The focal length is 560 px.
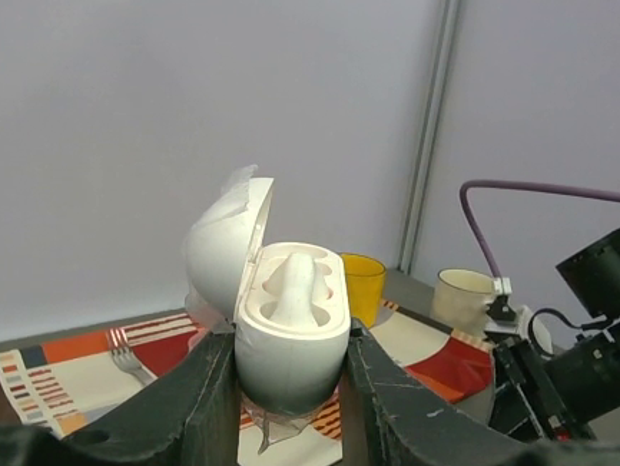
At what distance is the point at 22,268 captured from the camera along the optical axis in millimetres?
656

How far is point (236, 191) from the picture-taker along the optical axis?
0.135 meters

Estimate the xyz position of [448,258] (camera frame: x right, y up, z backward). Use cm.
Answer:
(25.2, -4.8, -103.0)

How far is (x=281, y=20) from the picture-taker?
31.18 inches

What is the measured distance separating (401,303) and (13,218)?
57.3 cm

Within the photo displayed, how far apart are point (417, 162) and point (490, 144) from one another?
5.70 inches

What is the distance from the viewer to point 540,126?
0.876 m

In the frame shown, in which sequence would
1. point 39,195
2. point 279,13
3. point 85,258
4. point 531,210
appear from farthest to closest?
point 531,210 > point 279,13 > point 85,258 > point 39,195

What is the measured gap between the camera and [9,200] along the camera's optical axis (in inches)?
24.73

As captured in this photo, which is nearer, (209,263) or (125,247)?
(209,263)

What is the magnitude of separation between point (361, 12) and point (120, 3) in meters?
0.384

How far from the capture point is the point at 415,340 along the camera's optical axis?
0.750 m

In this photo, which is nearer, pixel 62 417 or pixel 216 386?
pixel 216 386

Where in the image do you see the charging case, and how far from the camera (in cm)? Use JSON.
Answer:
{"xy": [292, 308], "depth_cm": 11.4}

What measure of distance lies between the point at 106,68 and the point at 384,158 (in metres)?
0.513

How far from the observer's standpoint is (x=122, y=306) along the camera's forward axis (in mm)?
755

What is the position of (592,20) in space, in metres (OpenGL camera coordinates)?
(0.395, 0.297, -0.809)

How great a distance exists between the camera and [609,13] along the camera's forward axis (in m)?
0.790
